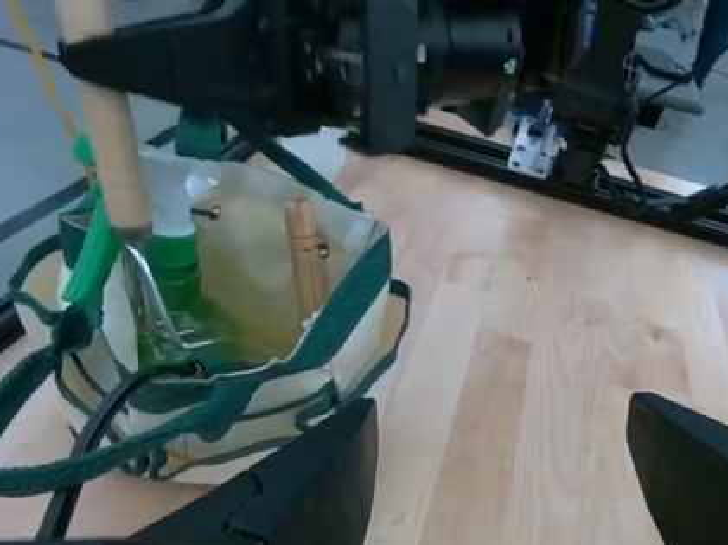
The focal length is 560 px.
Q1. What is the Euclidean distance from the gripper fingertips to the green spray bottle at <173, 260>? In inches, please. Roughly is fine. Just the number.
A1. 9

